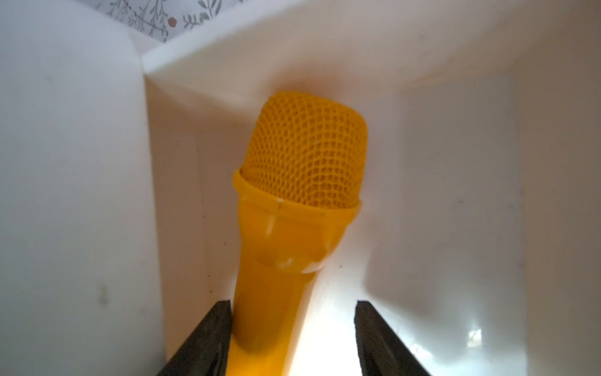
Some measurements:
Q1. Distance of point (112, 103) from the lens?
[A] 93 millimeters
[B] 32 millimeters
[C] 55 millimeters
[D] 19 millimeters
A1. [C]

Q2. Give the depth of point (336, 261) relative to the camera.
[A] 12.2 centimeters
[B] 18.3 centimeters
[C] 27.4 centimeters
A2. [A]

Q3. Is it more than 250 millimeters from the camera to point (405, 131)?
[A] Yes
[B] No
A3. [B]

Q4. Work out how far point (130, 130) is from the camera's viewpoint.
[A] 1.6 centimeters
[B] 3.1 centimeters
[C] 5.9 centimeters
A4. [C]

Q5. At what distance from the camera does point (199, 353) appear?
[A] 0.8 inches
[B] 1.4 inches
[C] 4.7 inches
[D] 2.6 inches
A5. [D]

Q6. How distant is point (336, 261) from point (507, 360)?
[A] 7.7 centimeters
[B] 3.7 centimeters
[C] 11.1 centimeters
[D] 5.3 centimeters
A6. [A]

